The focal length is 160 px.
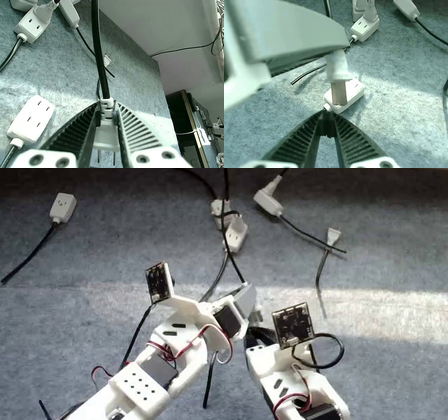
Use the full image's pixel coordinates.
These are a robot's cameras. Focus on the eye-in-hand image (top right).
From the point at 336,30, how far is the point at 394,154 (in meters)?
0.150

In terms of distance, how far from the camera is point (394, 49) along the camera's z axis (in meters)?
0.258

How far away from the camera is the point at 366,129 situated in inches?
7.45

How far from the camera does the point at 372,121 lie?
0.193 metres

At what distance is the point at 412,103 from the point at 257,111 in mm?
202

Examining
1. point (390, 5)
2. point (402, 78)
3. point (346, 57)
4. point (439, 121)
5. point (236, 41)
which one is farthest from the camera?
point (390, 5)

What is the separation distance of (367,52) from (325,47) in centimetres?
18.6

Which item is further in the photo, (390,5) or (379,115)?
(390,5)

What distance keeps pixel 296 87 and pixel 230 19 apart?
0.180 meters

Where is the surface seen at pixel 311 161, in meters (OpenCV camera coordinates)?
(-0.016, 0.043, 0.088)

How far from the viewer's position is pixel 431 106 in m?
0.202

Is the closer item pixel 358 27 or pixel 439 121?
pixel 439 121

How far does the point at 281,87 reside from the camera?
225 millimetres

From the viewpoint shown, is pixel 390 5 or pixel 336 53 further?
pixel 390 5

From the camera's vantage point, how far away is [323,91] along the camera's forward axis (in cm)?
21.9

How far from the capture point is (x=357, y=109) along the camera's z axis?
203 millimetres

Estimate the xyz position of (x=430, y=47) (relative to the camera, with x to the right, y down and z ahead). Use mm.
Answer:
(148, -60, 258)

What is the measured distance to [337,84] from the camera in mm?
112

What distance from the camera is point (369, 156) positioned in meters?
0.081

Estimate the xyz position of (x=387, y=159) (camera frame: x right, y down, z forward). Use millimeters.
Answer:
(23, 36, 76)

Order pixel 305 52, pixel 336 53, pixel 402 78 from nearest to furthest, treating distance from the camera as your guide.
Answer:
pixel 305 52, pixel 336 53, pixel 402 78

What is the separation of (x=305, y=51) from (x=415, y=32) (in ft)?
0.877

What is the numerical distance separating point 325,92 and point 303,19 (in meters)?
0.155
